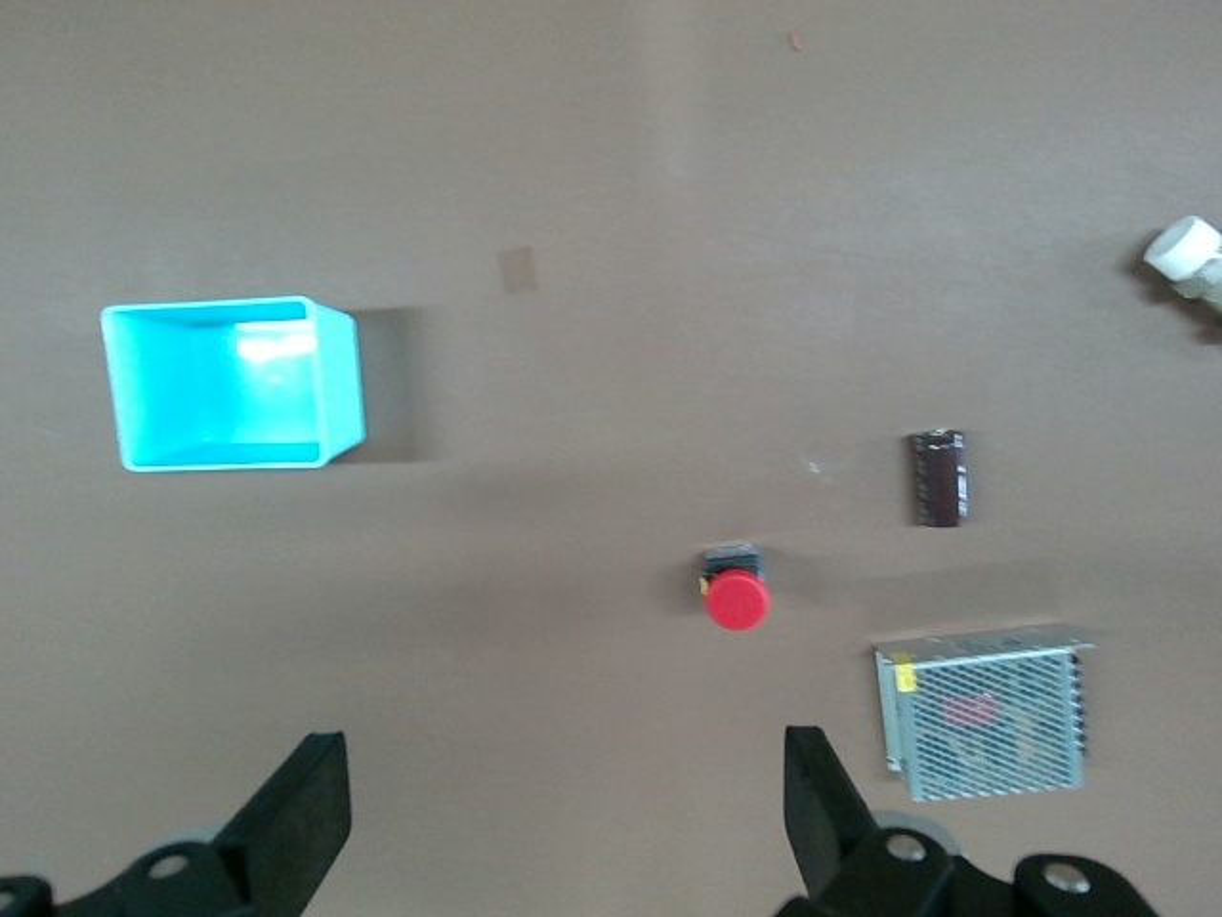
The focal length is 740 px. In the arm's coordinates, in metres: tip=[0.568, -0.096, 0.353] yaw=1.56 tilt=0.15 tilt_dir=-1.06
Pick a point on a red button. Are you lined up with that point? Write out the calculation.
Red button: pixel (736, 600)
Where the gripper would land: (667, 472)
Gap right in the image ≈ 0.046 m
Gap up in the image ≈ -0.068 m
Image right, in the arm's axes = (cos(yaw), sin(yaw)) = (cos(1.56), sin(1.56)) = (0.011, 1.000)
Image up, in the arm's axes = (-sin(yaw), cos(yaw)) = (-1.000, 0.011)
Move = gap right · image right + gap up · image up = 0.046 · (0.011, 1.000) + (-0.068) · (-1.000, 0.011) = (0.069, 0.045) m
Goal = tip + move = (0.568, -0.096) + (0.069, 0.045) = (0.637, -0.051) m
Length of the move = √(0.069² + 0.045²) = 0.082 m
Lined up (within 0.02 m)? 0.082 ≥ 0.02, so no
